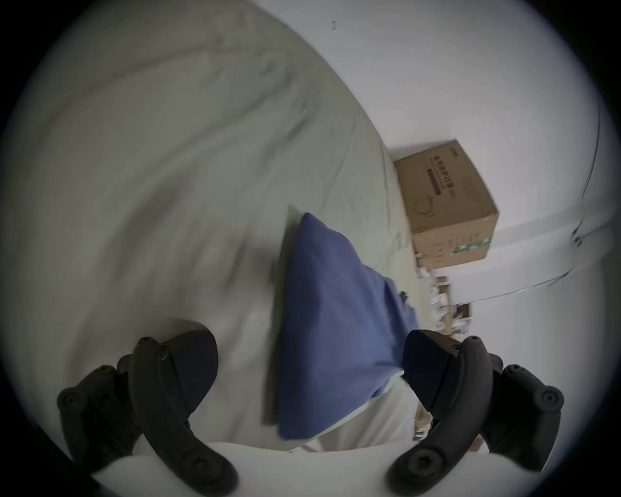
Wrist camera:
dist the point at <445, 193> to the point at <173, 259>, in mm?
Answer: 1098 mm
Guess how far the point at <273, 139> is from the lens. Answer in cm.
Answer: 15.7 cm
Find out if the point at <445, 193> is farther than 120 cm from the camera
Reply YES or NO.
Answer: NO
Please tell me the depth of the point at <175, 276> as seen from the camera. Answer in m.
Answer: 0.075 m
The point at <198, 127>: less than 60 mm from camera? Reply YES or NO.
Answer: NO
